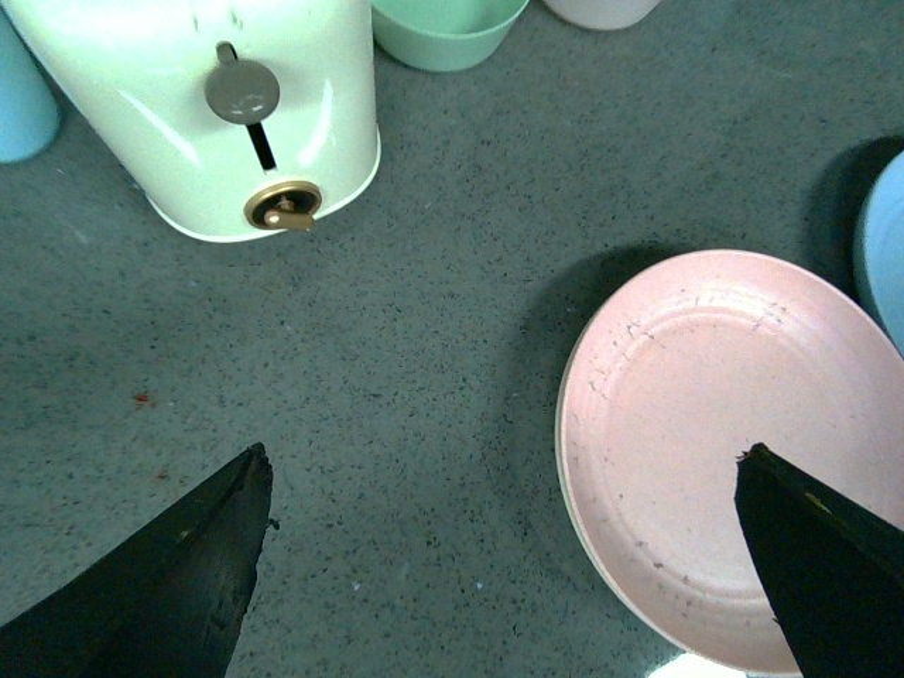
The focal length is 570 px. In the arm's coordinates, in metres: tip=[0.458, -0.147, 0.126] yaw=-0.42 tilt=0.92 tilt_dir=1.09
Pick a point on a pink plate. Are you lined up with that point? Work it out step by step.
Pink plate: at (723, 352)
Where the gripper would land if lowered straight down: (430, 540)
Error right in the image: about 0.174 m
Error up in the image: about 0.109 m
Image right, in the arm's axes = (cos(yaw), sin(yaw)) = (cos(-0.42), sin(-0.42)) = (0.913, -0.408)
Image up, in the arm's axes = (-sin(yaw), cos(yaw)) = (0.408, 0.913)
Move = error right * image right + error up * image up = 0.174 * (0.913, -0.408) + 0.109 * (0.408, 0.913) = (0.203, 0.029) m
New position = tip + move = (0.458, -0.147) + (0.203, 0.029) = (0.661, -0.118) m
Length of the move = sqrt(0.203^2 + 0.029^2) = 0.205 m
Lined up (within 0.02 m)? 0.205 >= 0.02, so no
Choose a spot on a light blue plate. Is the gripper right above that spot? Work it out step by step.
Light blue plate: at (880, 229)
Where the gripper would land if lowered straight down: (430, 540)
Error right in the image: about 0.289 m
Error up in the image: about 0.196 m
Image right, in the arm's axes = (cos(yaw), sin(yaw)) = (cos(-0.42), sin(-0.42)) = (0.913, -0.408)
Image up, in the arm's axes = (-sin(yaw), cos(yaw)) = (0.408, 0.913)
Move = error right * image right + error up * image up = 0.289 * (0.913, -0.408) + 0.196 * (0.408, 0.913) = (0.344, 0.061) m
New position = tip + move = (0.458, -0.147) + (0.344, 0.061) = (0.802, -0.086) m
Length of the move = sqrt(0.344^2 + 0.061^2) = 0.349 m
Lined up (within 0.02 m)? 0.349 >= 0.02, so no
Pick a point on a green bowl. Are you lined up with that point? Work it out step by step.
Green bowl: at (456, 48)
Where the gripper would land if lowered straight down: (430, 540)
Error right in the image: about 0.005 m
Error up in the image: about 0.287 m
Image right, in the arm's axes = (cos(yaw), sin(yaw)) = (cos(-0.42), sin(-0.42)) = (0.913, -0.408)
Image up, in the arm's axes = (-sin(yaw), cos(yaw)) = (0.408, 0.913)
Move = error right * image right + error up * image up = 0.005 * (0.913, -0.408) + 0.287 * (0.408, 0.913) = (0.122, 0.260) m
New position = tip + move = (0.458, -0.147) + (0.122, 0.260) = (0.580, 0.113) m
Length of the move = sqrt(0.122^2 + 0.260^2) = 0.287 m
Lined up (within 0.02 m)? 0.287 >= 0.02, so no
